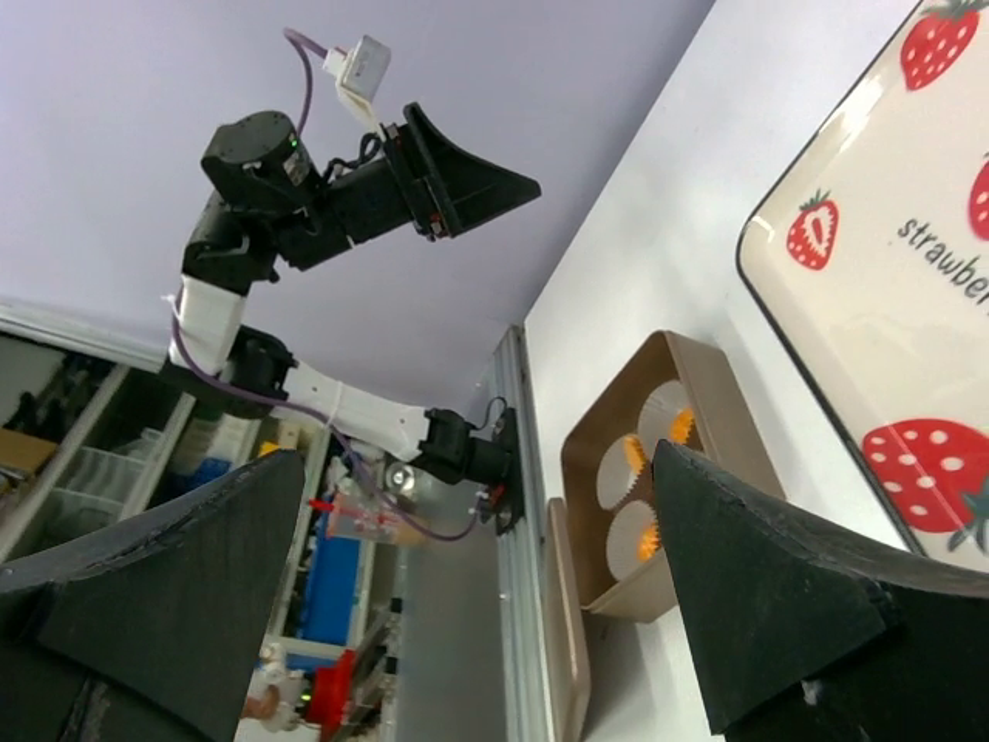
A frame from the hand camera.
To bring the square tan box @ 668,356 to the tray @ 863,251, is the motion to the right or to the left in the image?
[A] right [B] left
A
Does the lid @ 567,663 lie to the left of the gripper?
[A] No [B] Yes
A
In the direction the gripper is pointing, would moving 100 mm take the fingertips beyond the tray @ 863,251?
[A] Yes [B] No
B
